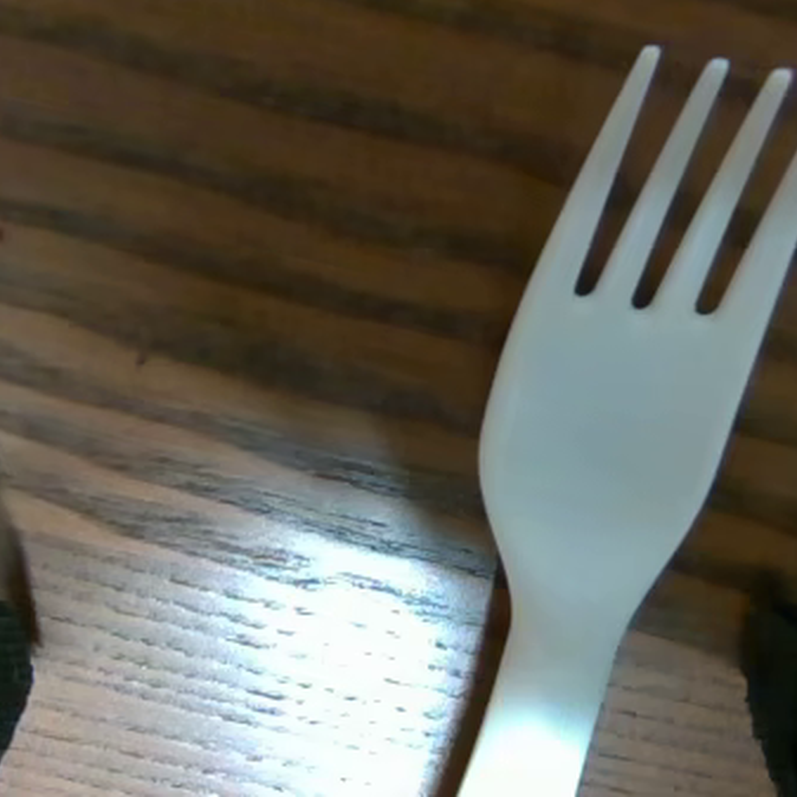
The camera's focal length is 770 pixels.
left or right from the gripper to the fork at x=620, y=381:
right
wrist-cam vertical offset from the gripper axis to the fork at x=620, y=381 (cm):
4 up
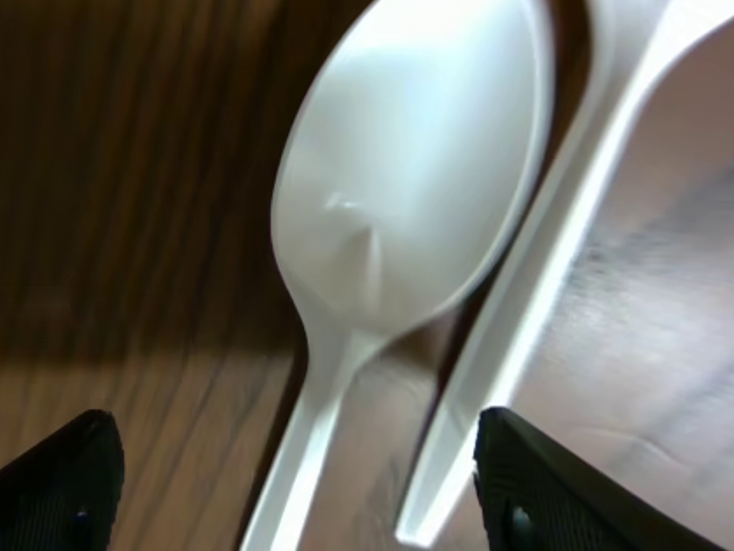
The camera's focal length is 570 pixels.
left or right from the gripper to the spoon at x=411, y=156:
right
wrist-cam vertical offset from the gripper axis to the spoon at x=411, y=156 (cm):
4 up
